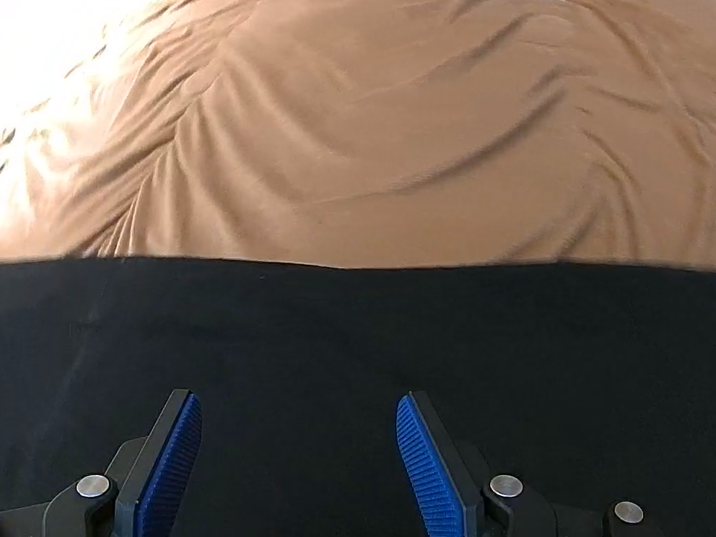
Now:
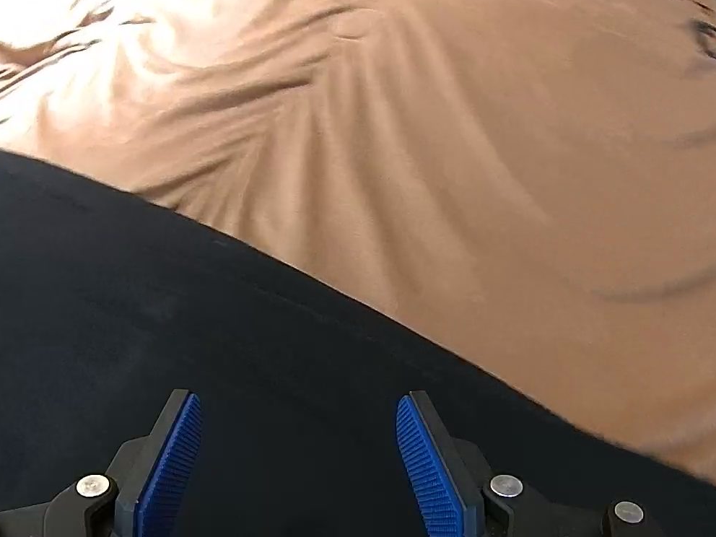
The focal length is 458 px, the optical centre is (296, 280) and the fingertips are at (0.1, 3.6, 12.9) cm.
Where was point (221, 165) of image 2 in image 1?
[120, 217]
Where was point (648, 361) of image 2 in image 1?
[454, 216]
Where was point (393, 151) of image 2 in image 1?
[234, 163]
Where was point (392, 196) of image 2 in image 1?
[237, 193]
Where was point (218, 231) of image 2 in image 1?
[122, 256]
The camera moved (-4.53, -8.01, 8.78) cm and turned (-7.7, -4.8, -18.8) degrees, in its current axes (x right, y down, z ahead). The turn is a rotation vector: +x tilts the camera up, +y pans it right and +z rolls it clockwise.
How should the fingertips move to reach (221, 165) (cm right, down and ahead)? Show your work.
Same point in image 1: (120, 217)
Lens distortion: too large to triangulate
Depth ≈ 34.2 cm
Right of the camera ≈ -5.7 cm
Down from the camera ≈ -8.8 cm
Offset = (right, down, depth) − fingertips = (-5.7, -8.8, 34.2) − (0.1, 3.6, 12.9) = (-5.8, -12.4, 21.3) cm
Would closing now pinch that exact spot? no
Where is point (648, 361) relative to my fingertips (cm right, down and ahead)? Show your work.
Same point in image 1: (454, 216)
Lens distortion: too large to triangulate
Depth ≈ 19.0 cm
Right of the camera ≈ 19.1 cm
Down from the camera ≈ 4.4 cm
Offset = (right, down, depth) − fingertips = (19.1, 4.4, 19.0) − (0.1, 3.6, 12.9) = (19.0, 0.8, 6.1) cm
Would closing now pinch that exact spot? no
